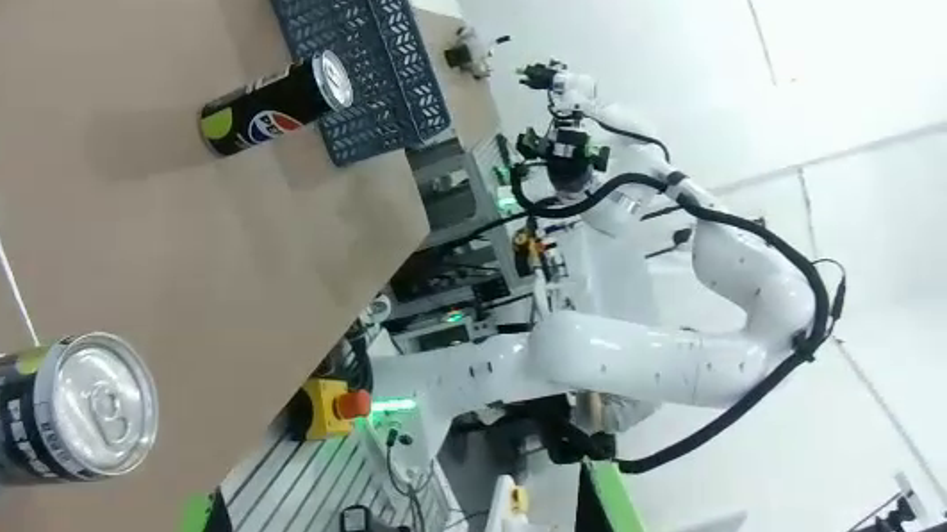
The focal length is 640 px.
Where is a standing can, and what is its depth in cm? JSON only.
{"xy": [271, 109], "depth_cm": 56.0}
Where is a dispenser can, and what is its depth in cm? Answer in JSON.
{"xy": [38, 413], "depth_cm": 20.4}
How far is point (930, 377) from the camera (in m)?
2.40
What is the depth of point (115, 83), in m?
0.47
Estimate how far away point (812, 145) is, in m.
3.03
